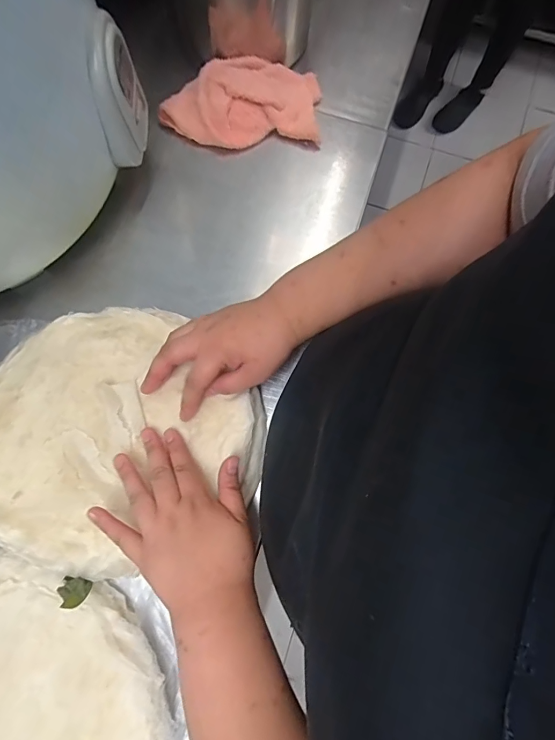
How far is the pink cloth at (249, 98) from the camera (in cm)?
47.4
